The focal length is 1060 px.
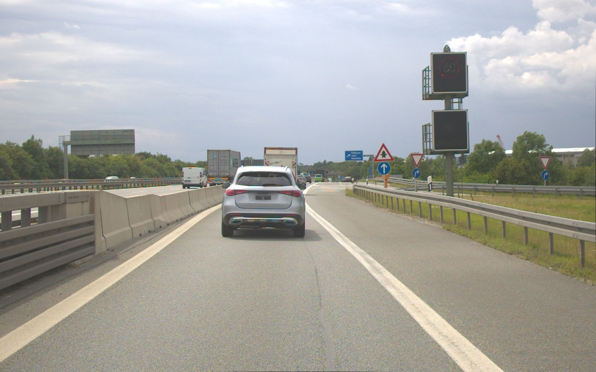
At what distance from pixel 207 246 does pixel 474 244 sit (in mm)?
5608

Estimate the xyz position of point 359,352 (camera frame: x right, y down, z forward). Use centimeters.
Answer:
(53, 142, 890)

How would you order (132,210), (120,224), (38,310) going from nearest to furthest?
(38,310) → (120,224) → (132,210)

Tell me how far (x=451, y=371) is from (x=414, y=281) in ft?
22.1

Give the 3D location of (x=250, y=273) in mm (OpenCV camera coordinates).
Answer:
(-659, 1312, 15281)

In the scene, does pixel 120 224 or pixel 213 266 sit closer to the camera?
pixel 213 266

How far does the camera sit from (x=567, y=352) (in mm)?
8911

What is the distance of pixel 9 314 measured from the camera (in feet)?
36.2

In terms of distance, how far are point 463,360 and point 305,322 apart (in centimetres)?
243

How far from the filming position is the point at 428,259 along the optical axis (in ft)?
60.7

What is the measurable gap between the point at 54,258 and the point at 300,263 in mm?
4193

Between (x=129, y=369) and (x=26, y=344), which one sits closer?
(x=129, y=369)

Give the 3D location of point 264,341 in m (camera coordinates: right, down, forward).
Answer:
(-0.28, 1.40, 9.41)

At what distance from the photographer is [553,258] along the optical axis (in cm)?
1862

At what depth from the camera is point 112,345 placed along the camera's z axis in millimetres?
9266

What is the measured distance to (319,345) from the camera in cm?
929

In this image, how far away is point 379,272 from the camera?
15859 mm

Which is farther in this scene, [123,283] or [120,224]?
[120,224]

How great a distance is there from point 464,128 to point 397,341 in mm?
33145

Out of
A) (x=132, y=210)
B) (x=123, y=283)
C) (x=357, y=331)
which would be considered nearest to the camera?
(x=357, y=331)

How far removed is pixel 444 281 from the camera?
14.8 meters

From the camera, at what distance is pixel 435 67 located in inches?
1699

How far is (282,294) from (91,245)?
5560 mm
